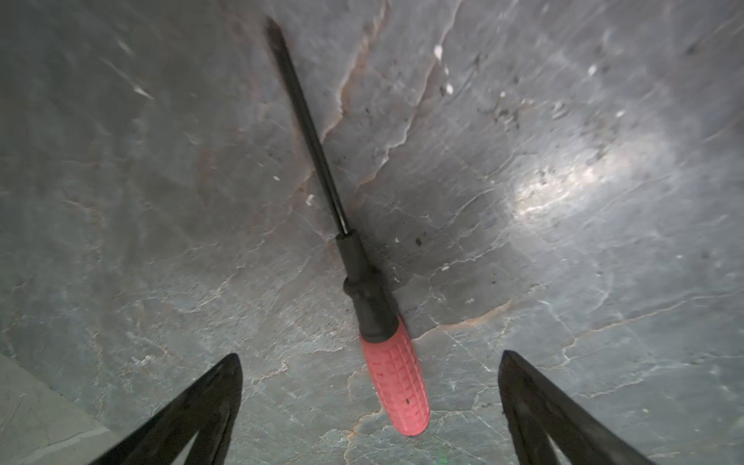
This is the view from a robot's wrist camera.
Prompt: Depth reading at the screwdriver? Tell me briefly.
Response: Around 4.3 inches.

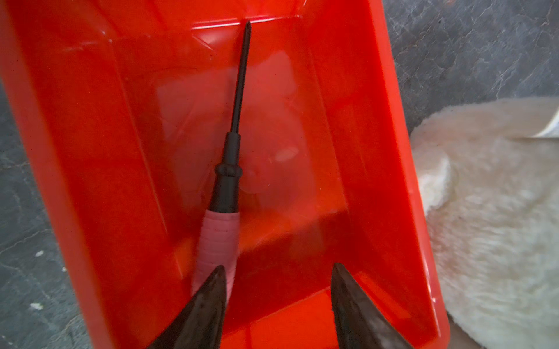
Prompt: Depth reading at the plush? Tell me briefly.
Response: Around 3.2 inches.

